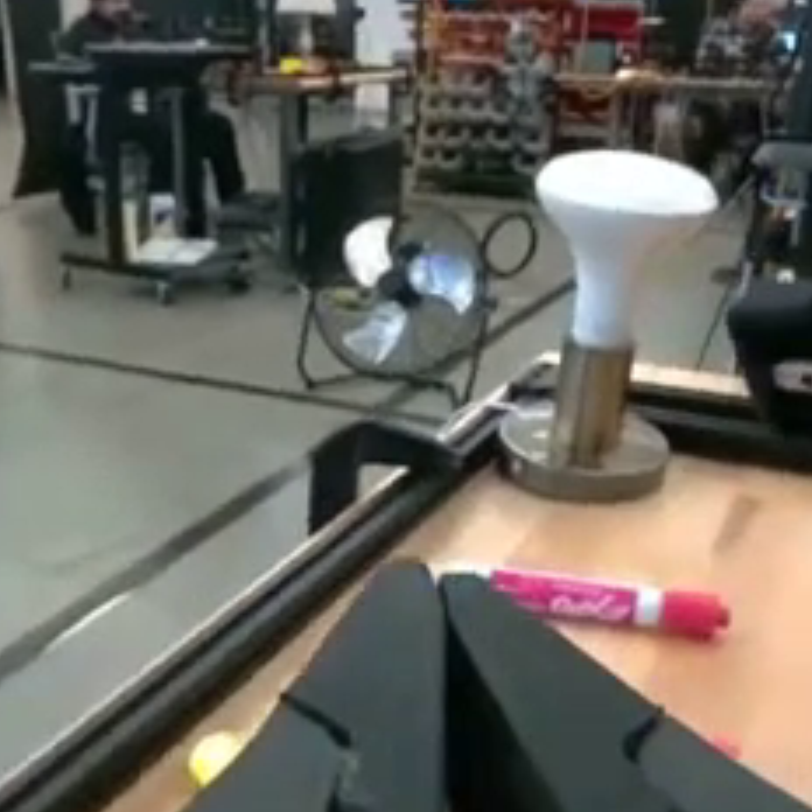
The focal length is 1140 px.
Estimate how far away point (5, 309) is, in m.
4.204
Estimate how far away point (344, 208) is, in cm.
411.1
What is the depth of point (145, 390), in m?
3.367
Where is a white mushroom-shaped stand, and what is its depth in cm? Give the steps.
Position in the image: (628, 201)
Edge pixels: (583, 498), (631, 155)
Size in the image = √((631 - 583)² + (498 - 155)²) = 346 px
Actual size ≈ 18.5 cm
Distance from the camera = focal length × actual size / size in the image = 1140 × 18.5 / 346 = 61.0 cm
